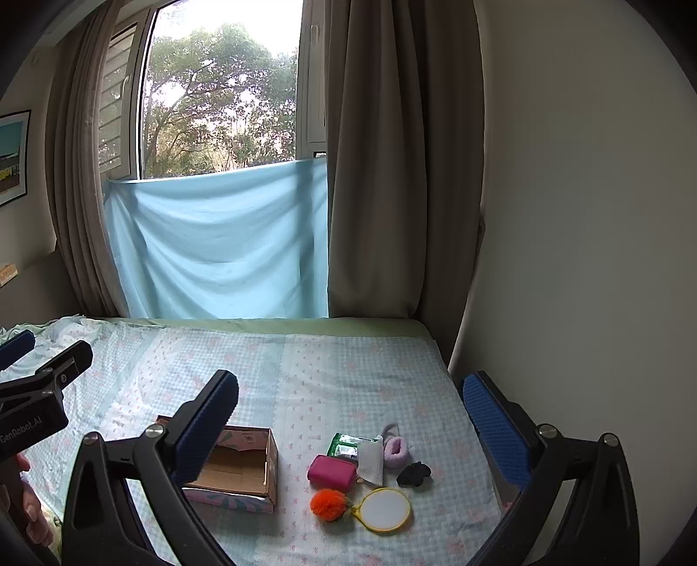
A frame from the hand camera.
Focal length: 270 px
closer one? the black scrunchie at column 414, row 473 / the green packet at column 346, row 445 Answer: the black scrunchie
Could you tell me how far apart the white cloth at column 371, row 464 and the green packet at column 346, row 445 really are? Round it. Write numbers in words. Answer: eight centimetres
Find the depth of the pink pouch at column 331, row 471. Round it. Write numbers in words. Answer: forty-nine centimetres
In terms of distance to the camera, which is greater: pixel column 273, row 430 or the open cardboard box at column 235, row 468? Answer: pixel column 273, row 430
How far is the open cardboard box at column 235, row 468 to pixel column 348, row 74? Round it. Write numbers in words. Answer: one hundred nineteen centimetres
